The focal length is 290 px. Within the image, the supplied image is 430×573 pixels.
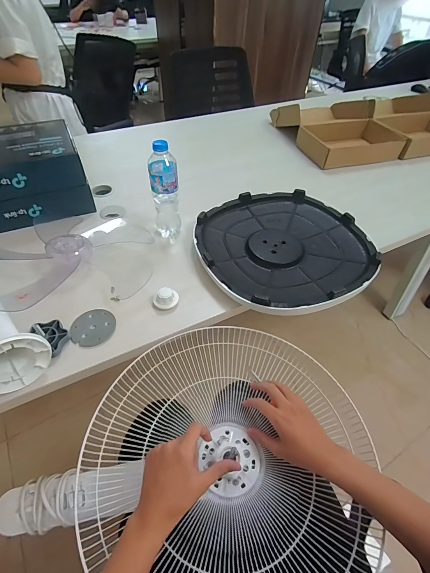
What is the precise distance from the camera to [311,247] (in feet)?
2.335

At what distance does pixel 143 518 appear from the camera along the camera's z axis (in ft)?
1.194

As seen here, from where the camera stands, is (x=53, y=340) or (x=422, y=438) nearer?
(x=53, y=340)

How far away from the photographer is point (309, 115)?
139.8 centimetres

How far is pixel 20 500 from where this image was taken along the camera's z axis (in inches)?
20.77

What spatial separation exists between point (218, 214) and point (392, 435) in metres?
1.142

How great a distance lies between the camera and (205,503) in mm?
438

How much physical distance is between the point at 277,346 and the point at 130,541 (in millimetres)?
369

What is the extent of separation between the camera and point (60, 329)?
537 millimetres

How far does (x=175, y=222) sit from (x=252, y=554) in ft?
2.147

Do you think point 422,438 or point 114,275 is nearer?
point 114,275

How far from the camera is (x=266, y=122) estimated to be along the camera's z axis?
129.3 centimetres

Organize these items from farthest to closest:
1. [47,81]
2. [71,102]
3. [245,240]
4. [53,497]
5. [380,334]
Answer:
1. [380,334]
2. [71,102]
3. [47,81]
4. [245,240]
5. [53,497]

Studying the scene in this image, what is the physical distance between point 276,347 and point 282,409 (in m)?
0.135

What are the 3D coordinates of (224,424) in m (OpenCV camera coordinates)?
(0.016, 0.245, 0.517)

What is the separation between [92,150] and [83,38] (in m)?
1.244

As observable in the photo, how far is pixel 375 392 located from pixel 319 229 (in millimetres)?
894

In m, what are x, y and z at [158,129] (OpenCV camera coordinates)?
(-0.264, -0.734, 1.390)

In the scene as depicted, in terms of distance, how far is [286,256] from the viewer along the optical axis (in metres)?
0.681

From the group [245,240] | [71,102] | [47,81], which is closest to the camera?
[245,240]

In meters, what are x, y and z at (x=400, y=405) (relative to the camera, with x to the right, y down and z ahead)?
(0.785, 0.506, 1.239)

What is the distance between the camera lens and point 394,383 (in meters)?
1.310
